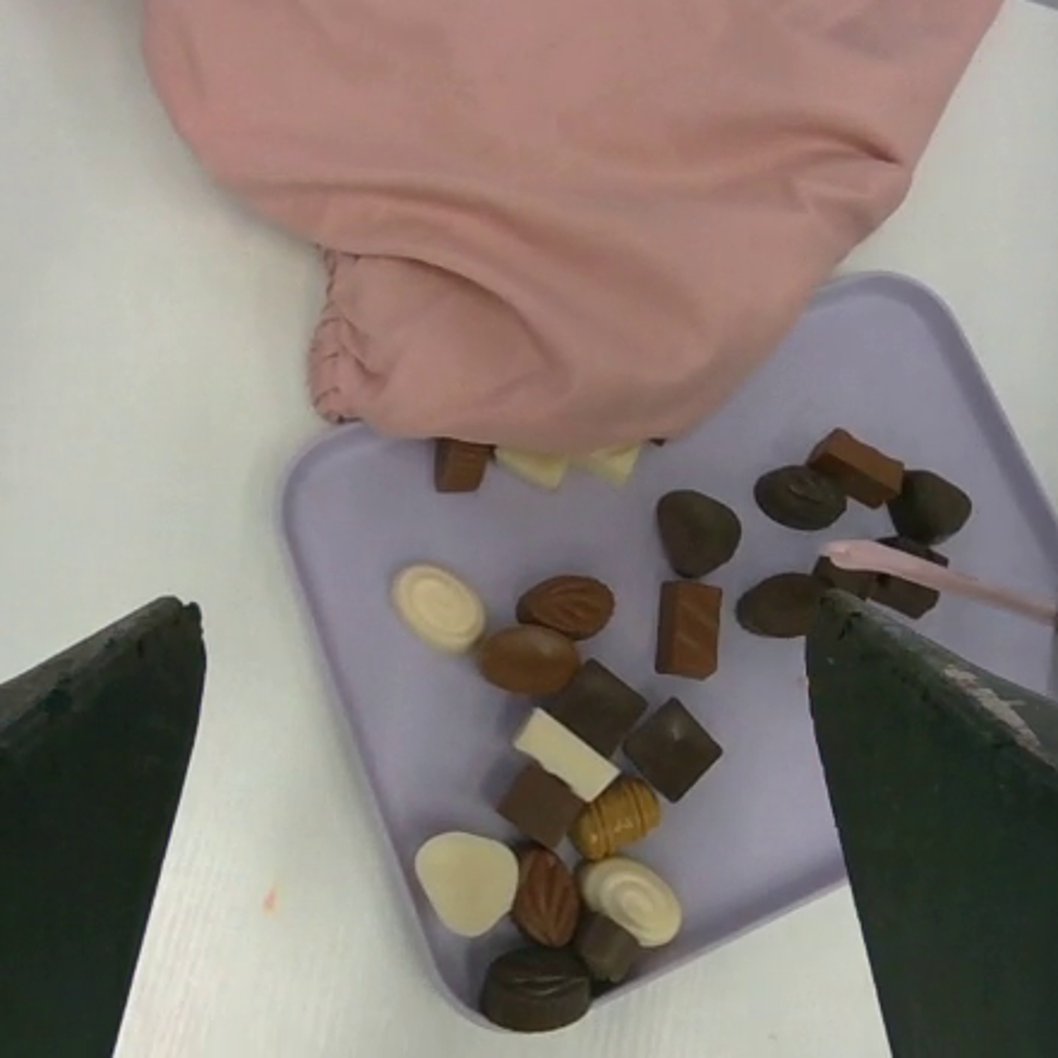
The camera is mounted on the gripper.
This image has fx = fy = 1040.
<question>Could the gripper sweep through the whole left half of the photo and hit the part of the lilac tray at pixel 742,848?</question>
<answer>No</answer>
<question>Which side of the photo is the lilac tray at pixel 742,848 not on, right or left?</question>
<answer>Left</answer>
